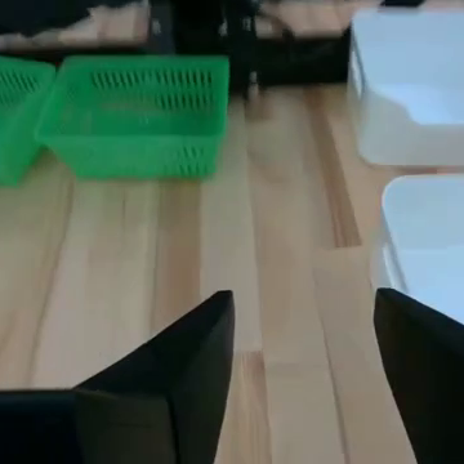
<question>Where does the angled green basket @ (134, 116) sit laterally compared with the fingertips?</question>
<answer>Roughly 5.9 inches left for the angled green basket @ (134, 116).</answer>
<question>Tell me how much farther the gripper must advance to line up with the angled green basket @ (134, 116).</question>
<answer>14.3 inches forward.</answer>
